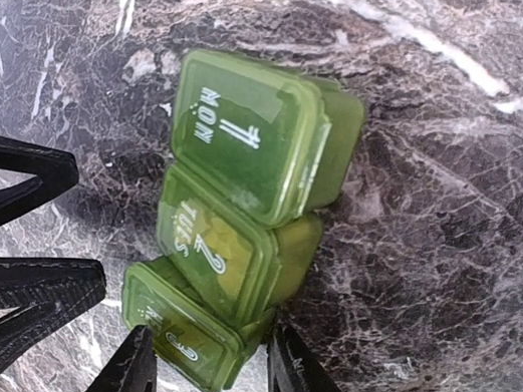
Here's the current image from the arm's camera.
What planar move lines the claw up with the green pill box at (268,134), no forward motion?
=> 1.1 cm right; 6.5 cm up
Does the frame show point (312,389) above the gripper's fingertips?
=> no
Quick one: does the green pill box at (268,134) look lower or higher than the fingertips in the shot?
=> higher
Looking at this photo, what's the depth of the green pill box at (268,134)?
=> 6.5 cm
